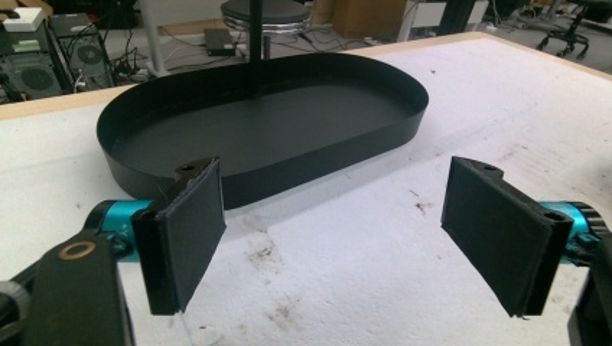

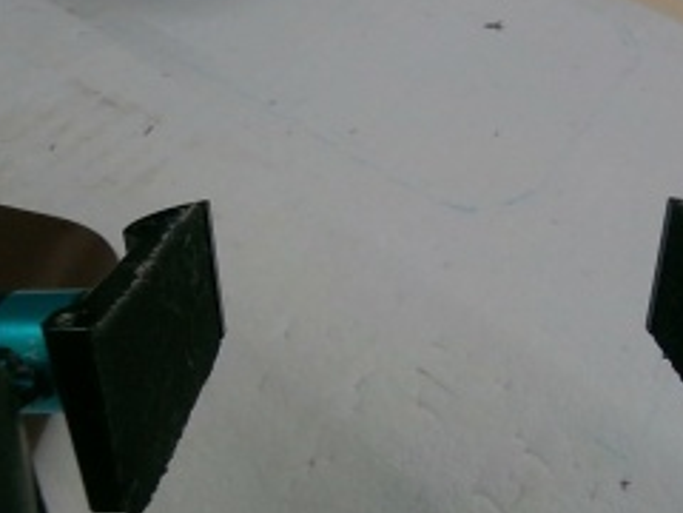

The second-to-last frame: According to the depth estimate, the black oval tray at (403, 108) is 337mm from the camera.
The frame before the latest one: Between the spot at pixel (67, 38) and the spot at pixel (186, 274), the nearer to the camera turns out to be the spot at pixel (186, 274).
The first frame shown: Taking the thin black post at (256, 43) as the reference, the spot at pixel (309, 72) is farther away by 66mm.
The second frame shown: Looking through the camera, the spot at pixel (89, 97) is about 262mm away.
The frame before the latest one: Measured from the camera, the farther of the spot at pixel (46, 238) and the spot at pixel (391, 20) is the spot at pixel (391, 20).
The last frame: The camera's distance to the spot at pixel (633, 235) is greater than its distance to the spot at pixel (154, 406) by 136mm.
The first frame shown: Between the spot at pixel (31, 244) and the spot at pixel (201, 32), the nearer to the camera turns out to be the spot at pixel (31, 244).
